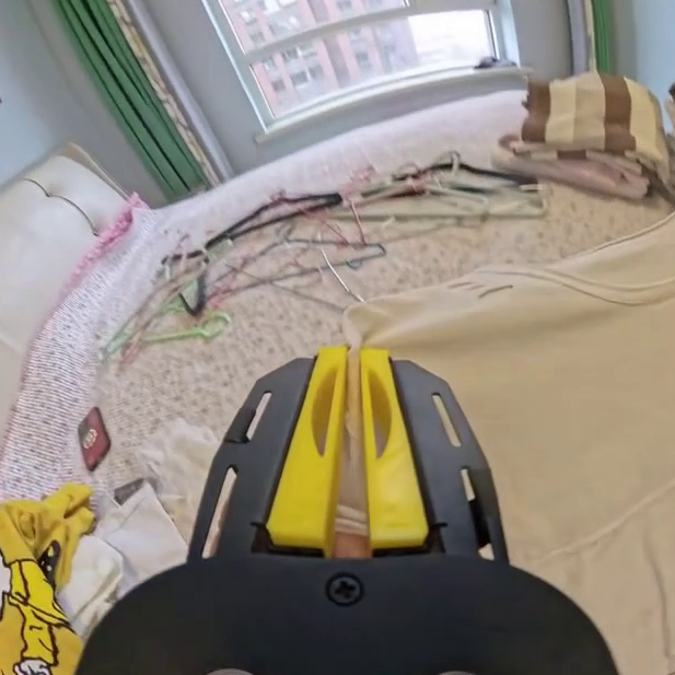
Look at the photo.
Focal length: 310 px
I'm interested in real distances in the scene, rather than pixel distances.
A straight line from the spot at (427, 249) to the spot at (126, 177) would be 202 cm long.
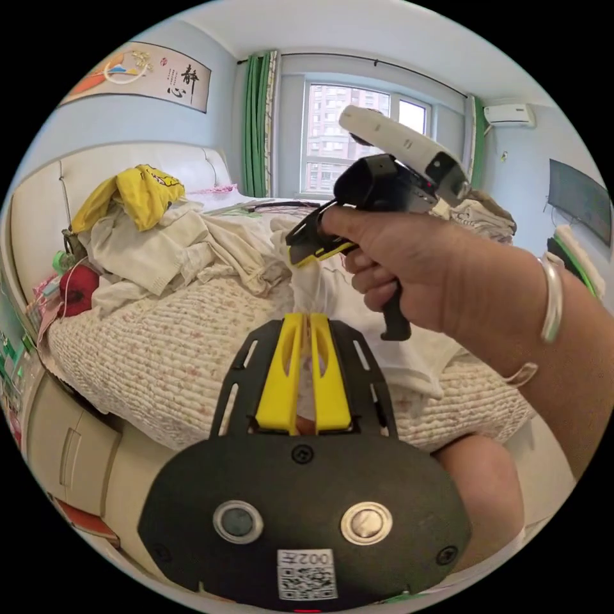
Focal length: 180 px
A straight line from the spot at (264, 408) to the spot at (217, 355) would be 17 cm long.
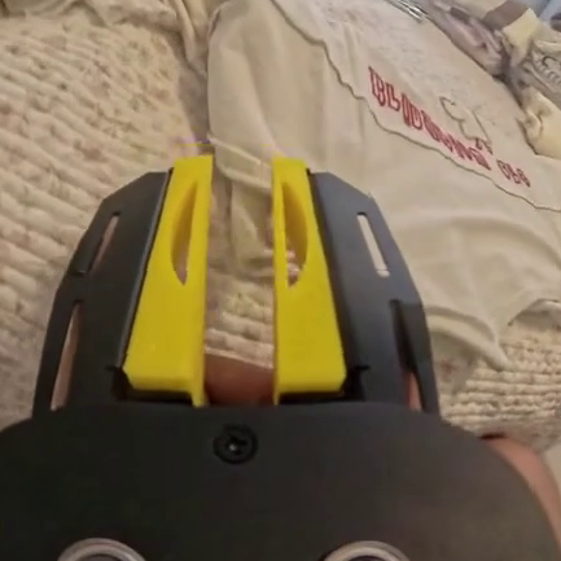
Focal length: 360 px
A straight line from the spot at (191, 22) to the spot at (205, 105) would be 8 cm long.
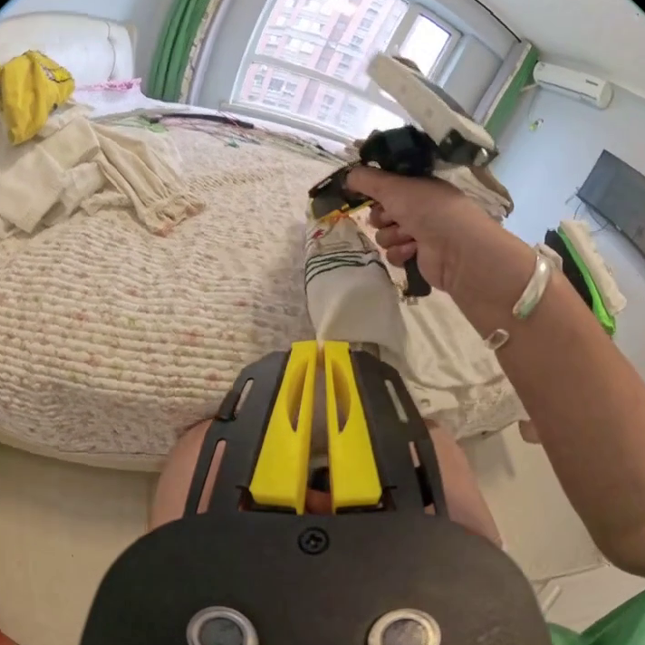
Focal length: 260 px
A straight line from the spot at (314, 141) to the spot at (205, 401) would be 134 cm long.
